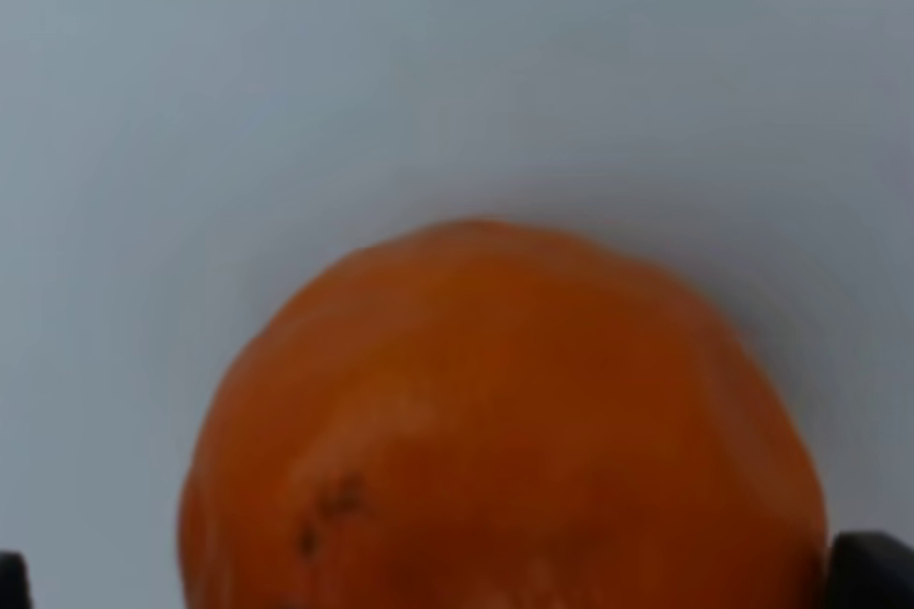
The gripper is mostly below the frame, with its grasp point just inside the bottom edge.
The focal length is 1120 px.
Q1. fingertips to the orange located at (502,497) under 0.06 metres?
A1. Yes.

